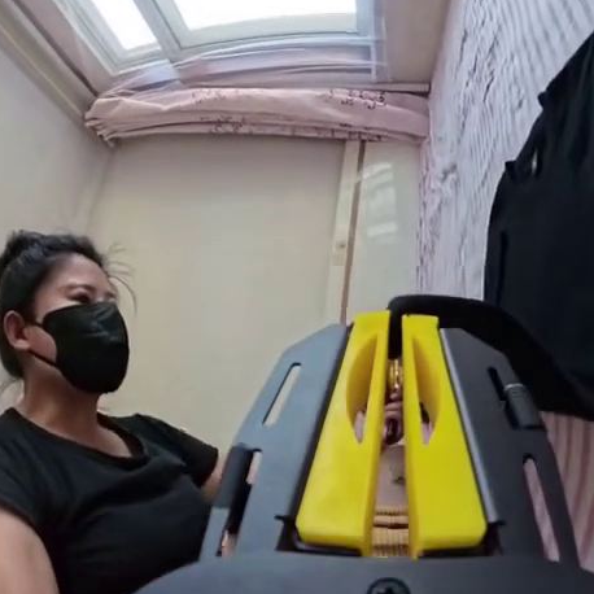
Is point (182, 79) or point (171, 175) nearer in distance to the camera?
point (182, 79)

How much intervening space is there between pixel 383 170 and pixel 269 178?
1.01m

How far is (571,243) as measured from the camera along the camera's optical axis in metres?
0.42

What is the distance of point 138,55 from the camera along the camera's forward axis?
10.399 ft

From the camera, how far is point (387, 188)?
9.620ft

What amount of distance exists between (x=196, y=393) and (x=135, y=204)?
190.3 cm

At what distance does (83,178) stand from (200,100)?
1516 mm

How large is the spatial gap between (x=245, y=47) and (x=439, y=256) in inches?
94.62

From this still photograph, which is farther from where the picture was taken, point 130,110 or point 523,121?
point 130,110

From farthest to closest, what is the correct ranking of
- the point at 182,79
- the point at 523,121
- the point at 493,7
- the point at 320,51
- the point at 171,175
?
the point at 171,175, the point at 182,79, the point at 320,51, the point at 493,7, the point at 523,121

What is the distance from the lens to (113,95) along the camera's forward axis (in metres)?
3.17

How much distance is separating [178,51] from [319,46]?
1.37 metres

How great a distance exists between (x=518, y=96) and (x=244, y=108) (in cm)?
269.9

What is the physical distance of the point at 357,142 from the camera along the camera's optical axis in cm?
307.5

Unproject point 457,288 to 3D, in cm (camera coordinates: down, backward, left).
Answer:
(-4.1, -139.0, -65.2)

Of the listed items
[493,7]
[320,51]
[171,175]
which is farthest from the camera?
[171,175]

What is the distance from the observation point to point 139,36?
9.841ft

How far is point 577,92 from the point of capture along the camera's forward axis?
0.38 meters

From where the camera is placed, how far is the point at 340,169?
309.5 centimetres

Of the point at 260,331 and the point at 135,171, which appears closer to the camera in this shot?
the point at 260,331

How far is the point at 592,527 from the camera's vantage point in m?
0.27

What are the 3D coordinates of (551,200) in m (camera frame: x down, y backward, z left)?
(-0.172, -0.496, -0.417)

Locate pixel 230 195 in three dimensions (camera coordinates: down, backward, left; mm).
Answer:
(-906, -3253, 623)
